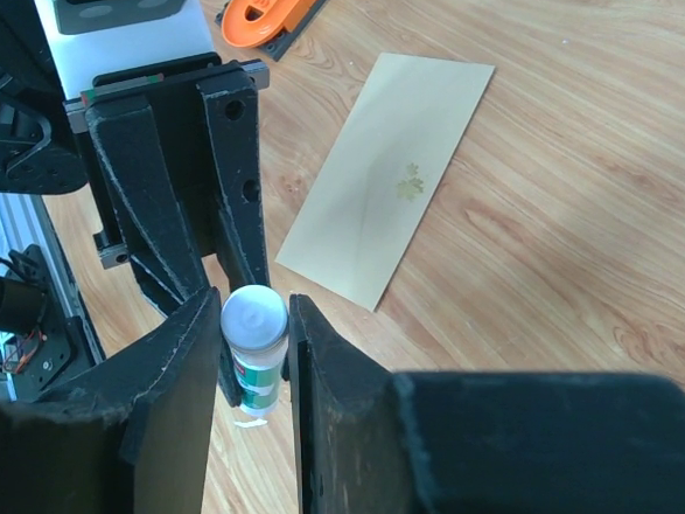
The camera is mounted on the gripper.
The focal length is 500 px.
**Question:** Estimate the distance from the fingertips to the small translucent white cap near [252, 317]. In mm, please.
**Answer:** 9 mm

